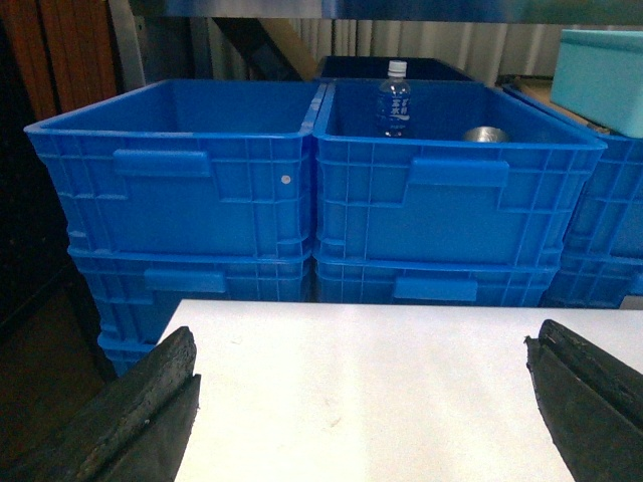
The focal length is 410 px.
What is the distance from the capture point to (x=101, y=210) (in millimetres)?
483

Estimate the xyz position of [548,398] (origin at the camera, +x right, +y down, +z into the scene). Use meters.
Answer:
(0.051, 0.035, 0.095)

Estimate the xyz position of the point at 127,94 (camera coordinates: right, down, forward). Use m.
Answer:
(-0.313, -0.240, 0.625)

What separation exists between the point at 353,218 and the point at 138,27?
0.539 meters

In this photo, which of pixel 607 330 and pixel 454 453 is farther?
pixel 607 330

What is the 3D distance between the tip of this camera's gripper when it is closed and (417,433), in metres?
0.308

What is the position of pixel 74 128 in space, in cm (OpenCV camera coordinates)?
(-31.2, -15.0, 49.6)

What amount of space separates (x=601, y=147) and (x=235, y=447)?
47.4cm

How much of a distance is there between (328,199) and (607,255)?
0.379 meters

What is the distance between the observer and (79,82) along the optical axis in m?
0.755

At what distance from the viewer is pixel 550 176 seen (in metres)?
0.449

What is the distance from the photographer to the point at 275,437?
0.360 m

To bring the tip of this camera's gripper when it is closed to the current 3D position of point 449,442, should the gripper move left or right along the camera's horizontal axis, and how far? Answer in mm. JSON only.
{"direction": "right", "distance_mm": 96}

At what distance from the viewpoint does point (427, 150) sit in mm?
433

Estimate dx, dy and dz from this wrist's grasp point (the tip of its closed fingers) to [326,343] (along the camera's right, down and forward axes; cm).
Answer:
(-1.3, 8.4, 36.2)

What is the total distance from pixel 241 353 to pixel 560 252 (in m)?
0.401

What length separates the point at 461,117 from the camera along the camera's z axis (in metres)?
0.821

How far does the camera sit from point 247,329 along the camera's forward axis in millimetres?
480

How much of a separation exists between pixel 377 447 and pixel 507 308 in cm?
27.1

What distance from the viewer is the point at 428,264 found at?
51.2cm

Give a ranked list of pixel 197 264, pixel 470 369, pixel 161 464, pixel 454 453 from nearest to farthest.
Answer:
pixel 161 464
pixel 454 453
pixel 470 369
pixel 197 264

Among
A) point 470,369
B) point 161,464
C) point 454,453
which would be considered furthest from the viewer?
point 470,369

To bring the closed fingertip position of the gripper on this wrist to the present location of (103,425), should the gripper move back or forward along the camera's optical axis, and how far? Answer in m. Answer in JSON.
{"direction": "back", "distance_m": 0.028}

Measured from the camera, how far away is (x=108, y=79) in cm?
74.8

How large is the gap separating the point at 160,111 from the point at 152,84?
47 mm

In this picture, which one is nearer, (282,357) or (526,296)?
(282,357)

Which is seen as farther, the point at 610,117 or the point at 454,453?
the point at 610,117
